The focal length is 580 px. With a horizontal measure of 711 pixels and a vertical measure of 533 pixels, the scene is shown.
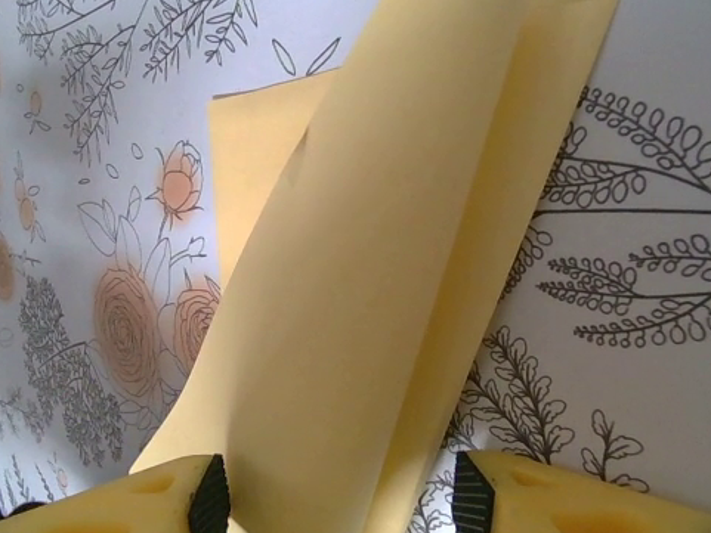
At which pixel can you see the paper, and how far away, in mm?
(405,245), 87 mm

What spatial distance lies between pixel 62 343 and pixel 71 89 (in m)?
0.089

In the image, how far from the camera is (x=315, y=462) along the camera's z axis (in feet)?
0.325

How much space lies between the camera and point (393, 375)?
0.093 metres

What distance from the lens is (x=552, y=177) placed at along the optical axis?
0.081 m

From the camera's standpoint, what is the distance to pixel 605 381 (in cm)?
8.0

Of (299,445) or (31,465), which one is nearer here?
(299,445)

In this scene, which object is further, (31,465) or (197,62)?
(31,465)

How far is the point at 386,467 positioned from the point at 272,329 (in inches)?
1.21

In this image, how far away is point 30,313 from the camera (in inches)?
8.68

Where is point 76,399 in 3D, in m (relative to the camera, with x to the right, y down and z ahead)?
(-0.099, 0.047, 0.201)

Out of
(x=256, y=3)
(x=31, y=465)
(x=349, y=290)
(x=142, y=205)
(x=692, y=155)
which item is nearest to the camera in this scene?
(x=692, y=155)

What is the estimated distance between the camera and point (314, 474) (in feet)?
0.327

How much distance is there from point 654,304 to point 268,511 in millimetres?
74

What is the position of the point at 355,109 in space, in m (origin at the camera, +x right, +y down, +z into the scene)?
(0.000, -0.024, 0.088)

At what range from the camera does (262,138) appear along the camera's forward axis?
0.392 ft

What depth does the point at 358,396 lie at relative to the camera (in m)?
0.094

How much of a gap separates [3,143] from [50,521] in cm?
19.6
